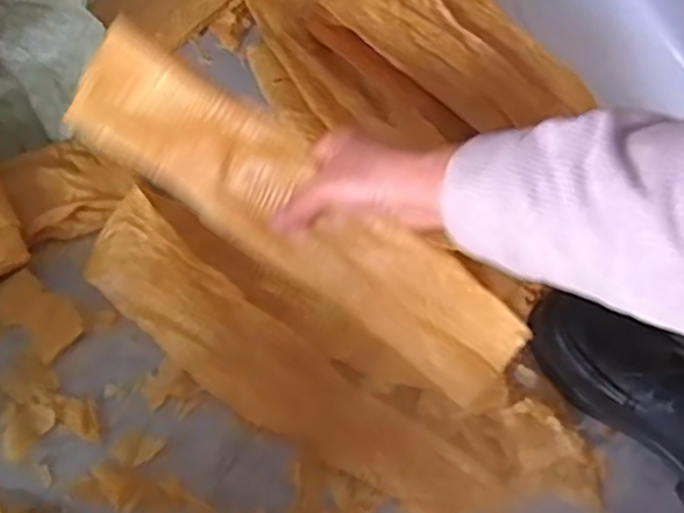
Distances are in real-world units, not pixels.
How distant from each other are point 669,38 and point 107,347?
560mm

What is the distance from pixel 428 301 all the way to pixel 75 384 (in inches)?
11.38

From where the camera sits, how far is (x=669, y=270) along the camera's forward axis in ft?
1.13

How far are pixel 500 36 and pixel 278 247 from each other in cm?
28.4

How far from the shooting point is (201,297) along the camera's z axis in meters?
0.59

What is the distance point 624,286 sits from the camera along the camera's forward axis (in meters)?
0.37

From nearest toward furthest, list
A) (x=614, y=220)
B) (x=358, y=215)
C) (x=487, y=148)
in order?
(x=614, y=220) → (x=487, y=148) → (x=358, y=215)

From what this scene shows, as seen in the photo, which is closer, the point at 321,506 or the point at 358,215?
the point at 358,215

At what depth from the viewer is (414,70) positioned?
24.98 inches

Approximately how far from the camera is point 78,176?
60.9 cm

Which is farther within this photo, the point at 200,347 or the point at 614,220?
the point at 200,347

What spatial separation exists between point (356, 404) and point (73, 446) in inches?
8.60

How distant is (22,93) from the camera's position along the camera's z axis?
0.63 metres

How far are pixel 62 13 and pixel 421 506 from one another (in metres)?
0.50

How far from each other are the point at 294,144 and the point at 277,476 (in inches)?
10.07

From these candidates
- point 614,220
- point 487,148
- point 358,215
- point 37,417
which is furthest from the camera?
point 37,417

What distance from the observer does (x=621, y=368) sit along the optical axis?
580mm

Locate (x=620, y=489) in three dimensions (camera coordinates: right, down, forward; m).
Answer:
(0.220, 0.184, 0.612)

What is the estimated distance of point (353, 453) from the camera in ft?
1.92

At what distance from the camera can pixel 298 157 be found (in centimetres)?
51.2

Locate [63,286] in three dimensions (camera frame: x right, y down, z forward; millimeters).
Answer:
(-225, 24, 596)

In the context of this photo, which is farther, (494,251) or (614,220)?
(494,251)

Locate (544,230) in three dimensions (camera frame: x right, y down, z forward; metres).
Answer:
(0.102, -0.013, 0.384)
